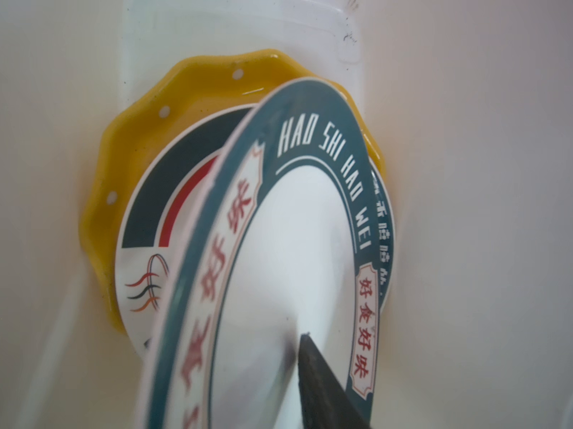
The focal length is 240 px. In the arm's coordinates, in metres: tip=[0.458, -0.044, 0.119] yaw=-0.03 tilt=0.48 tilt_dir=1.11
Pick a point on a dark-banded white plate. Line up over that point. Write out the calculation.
Dark-banded white plate: at (147, 207)
Going straight down, the gripper lands at: (257, 347)
Gap right in the image ≈ -0.050 m
Gap up in the image ≈ 0.051 m
Image right, in the arm's axes = (cos(yaw), sin(yaw)) = (cos(-0.03), sin(-0.03)) = (1.000, -0.030)
Image up, in the arm's axes = (-sin(yaw), cos(yaw)) = (0.030, 1.000)
Move = gap right × image right + gap up × image up = -0.050 × (1.000, -0.030) + 0.051 × (0.030, 1.000) = (-0.048, 0.052) m
New position = tip + move = (0.458, -0.044) + (-0.048, 0.052) = (0.410, 0.008) m
Distance to move = √((-0.048)² + 0.052²) = 0.071 m
Lined up already (within 0.02 m)? 0.071 ≥ 0.02, so no
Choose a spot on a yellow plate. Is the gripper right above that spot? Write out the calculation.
Yellow plate: at (139, 148)
Going straight down, the gripper lands at: (257, 347)
Gap right in the image ≈ -0.054 m
Gap up in the image ≈ 0.081 m
Image right, in the arm's axes = (cos(yaw), sin(yaw)) = (cos(-0.03), sin(-0.03)) = (1.000, -0.030)
Image up, in the arm's axes = (-sin(yaw), cos(yaw)) = (0.030, 1.000)
Move = gap right × image right + gap up × image up = -0.054 × (1.000, -0.030) + 0.081 × (0.030, 1.000) = (-0.052, 0.083) m
New position = tip + move = (0.458, -0.044) + (-0.052, 0.083) = (0.406, 0.039) m
Distance to move = √((-0.052)² + 0.083²) = 0.098 m
Lined up (within 0.02 m)? 0.098 ≥ 0.02, so no
